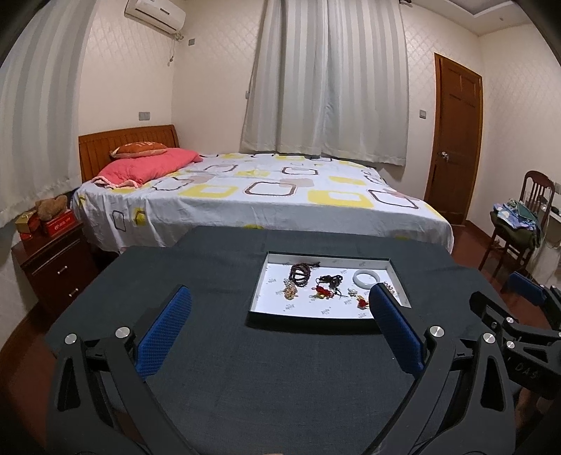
Along the viewing direction, how far away is the spot at (407, 93)? Report lengths in feet. Roughly is fine. Just the number.
Answer:
5
If I'm looking through this camera, how far away is the spot at (434, 170)? Report lengths in feet. Roughly is fine. Just the number.
Answer:
6
Compared with the spot at (254, 106), is the spot at (267, 170) farther from the camera? Yes or no?
Answer:
No
The spot at (407, 93) and the spot at (267, 170): distance? Report lengths in feet. Roughly is fine. Just the number.
Answer:
6
Which one's nearer, the spot at (197, 207) or the spot at (210, 252)?
Answer:
spot at (210, 252)
What's the depth to the spot at (301, 164)? Report lengths in feet. Roughly is fine. Just the number.
Answer:
5
